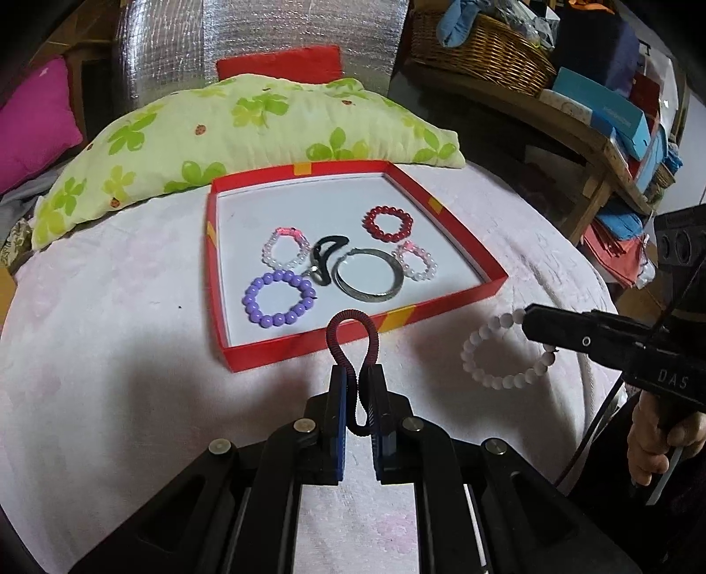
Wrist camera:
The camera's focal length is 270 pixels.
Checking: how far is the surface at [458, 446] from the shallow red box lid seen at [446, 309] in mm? 170
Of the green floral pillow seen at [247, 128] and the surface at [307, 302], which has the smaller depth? surface at [307, 302]
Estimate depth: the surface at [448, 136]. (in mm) 482
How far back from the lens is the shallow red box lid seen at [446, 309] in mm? 230
